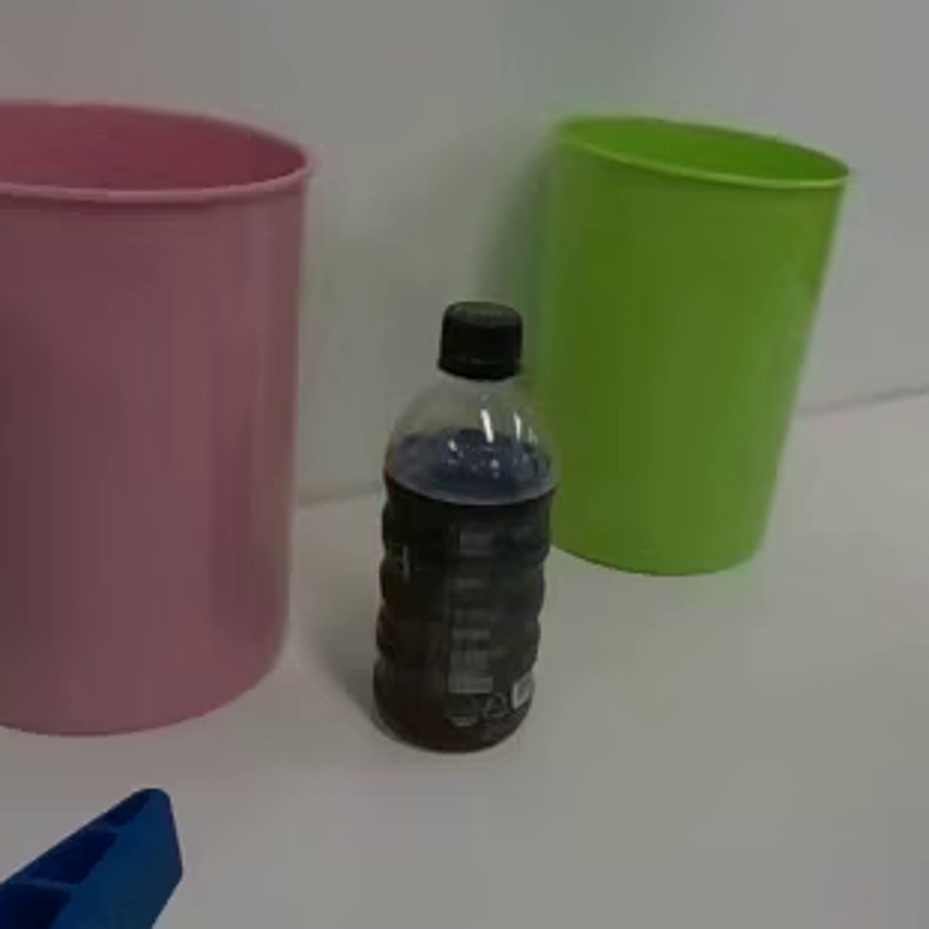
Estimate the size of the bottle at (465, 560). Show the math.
Real span ≈ 18.5 cm
Opposite edges: (455, 749), (479, 301)
Span in pixels = sqrt((479 - 455)^2 + (749 - 301)^2) = 449 px
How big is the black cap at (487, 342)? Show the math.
Real span ≈ 3.0 cm
Opposite edges: (440, 342), (521, 342)
Span in pixels = 521 - 440 = 81 px
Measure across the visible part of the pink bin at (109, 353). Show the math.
Real span ≈ 26.6 cm
Opposite edges: (112, 109), (112, 730)
Span in pixels = 730 - 109 = 621 px
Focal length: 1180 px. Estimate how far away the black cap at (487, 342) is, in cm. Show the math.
Distance from the camera = focal length * real span / span in pixels = 1180 * 3.0 / 81 = 43.7 cm
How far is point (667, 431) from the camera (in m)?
0.612
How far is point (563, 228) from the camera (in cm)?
60.4
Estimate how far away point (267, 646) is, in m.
0.517
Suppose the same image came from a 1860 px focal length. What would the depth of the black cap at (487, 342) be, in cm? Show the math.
Distance from the camera = focal length * real span / span in pixels = 1860 * 3.0 / 81 = 68.9 cm
